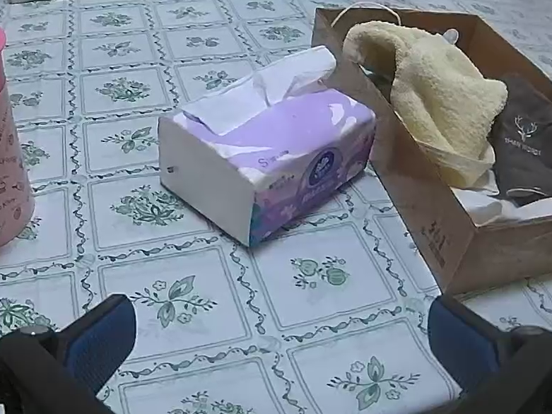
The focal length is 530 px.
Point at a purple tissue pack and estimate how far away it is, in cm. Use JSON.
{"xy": [276, 159], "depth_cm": 33.7}
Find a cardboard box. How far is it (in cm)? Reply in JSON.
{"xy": [466, 251], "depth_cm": 32.0}
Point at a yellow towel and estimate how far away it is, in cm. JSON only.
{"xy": [438, 95], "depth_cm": 39.8}
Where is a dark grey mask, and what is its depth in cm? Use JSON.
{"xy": [530, 148], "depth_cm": 40.1}
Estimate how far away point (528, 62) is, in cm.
52.3
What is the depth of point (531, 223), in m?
0.321
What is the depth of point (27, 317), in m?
0.294
